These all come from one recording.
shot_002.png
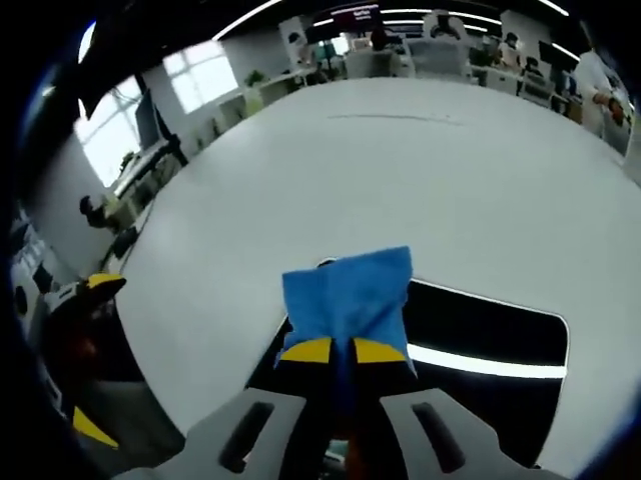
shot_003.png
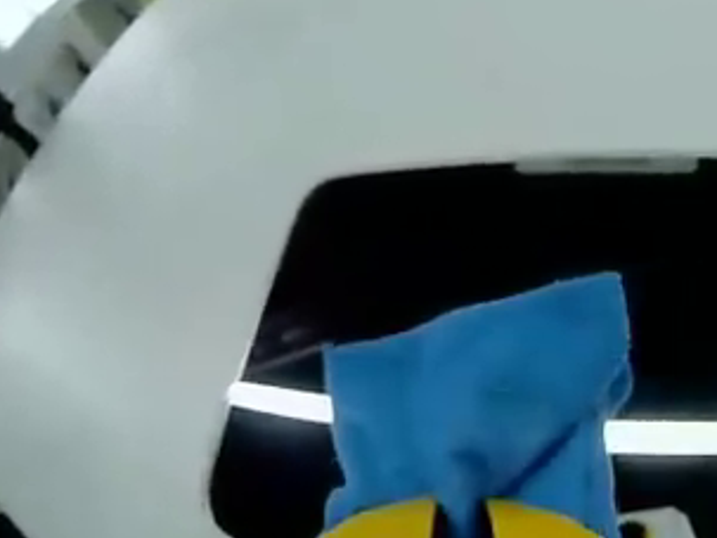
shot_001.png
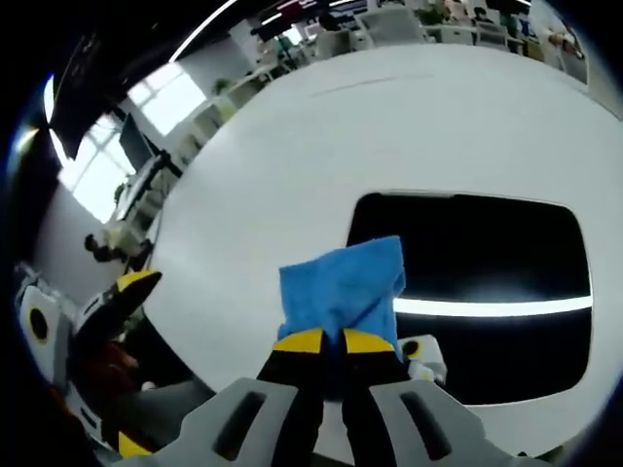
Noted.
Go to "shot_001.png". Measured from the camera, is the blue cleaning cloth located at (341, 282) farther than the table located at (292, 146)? Nope
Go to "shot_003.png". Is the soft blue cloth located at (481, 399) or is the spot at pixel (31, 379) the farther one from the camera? The spot at pixel (31, 379)
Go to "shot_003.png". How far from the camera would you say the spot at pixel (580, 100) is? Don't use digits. Seven inches
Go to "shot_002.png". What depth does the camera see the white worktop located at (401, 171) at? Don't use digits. Nine inches
